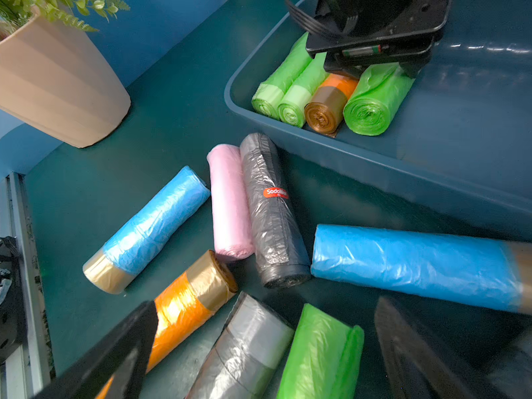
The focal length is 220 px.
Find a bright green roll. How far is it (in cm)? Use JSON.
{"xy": [324, 358], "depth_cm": 14.8}
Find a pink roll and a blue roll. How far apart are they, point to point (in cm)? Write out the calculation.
Pink roll: pixel (231, 215), depth: about 23.2 cm
Blue roll: pixel (460, 269), depth: about 14.7 cm
Gap in the image plane: about 16.2 cm
Depth gap = 23.2 - 14.7 = 8.5 cm
Total distance = sqrt(gap in the image plane^2 + depth gap^2) = sqrt(16.2^2 + 8.5^2) = 18.3 cm
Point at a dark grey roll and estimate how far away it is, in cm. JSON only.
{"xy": [280, 248], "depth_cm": 18.7}
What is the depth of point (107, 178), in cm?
39.7
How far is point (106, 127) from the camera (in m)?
0.46
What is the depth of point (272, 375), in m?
0.17
